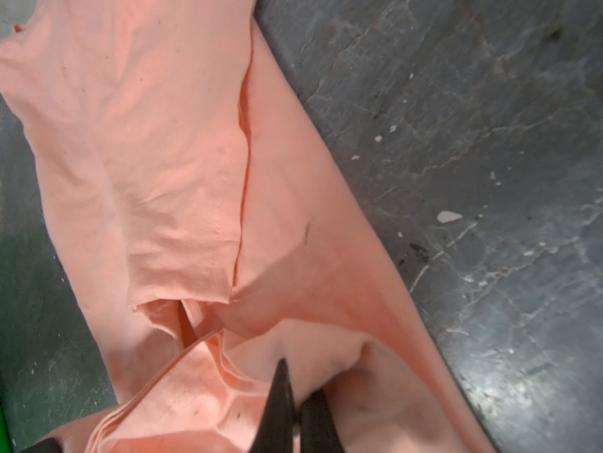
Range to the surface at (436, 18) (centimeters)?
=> 11.0 centimeters
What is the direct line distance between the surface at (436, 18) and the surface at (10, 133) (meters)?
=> 0.413 meters
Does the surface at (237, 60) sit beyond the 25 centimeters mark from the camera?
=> no
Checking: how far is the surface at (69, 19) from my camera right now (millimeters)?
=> 201 millimeters
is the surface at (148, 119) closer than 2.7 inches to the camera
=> no
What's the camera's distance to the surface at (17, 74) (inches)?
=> 9.0 inches
